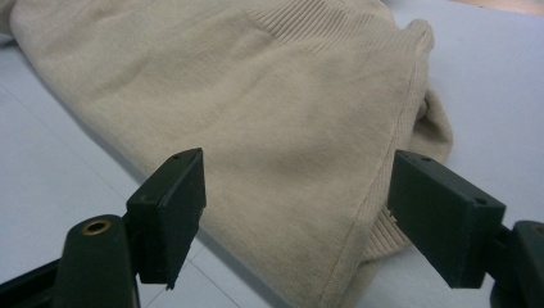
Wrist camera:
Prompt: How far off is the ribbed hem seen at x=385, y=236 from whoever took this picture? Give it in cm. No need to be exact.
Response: 15

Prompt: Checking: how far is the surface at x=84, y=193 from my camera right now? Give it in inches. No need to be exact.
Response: 7

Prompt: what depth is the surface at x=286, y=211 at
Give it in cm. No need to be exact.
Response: 15

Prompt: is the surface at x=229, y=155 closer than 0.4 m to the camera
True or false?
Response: True

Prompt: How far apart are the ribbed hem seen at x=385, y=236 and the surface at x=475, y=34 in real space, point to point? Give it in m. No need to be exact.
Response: 0.25

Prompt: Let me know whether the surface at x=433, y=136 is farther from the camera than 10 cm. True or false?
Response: True

